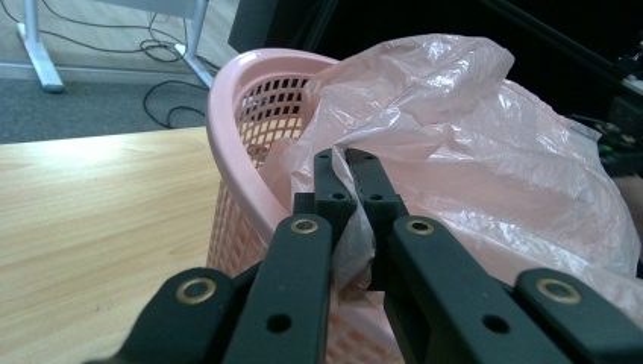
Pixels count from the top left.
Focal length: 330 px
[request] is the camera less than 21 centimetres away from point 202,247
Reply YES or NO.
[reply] NO.
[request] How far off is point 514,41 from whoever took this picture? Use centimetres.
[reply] Roughly 110.3 centimetres.
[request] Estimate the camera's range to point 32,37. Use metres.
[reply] Roughly 1.443 metres.
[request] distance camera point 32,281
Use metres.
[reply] Roughly 0.291 metres.
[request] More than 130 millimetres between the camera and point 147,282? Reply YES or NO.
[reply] YES.
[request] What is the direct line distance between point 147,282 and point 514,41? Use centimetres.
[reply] Roughly 127.1 centimetres.
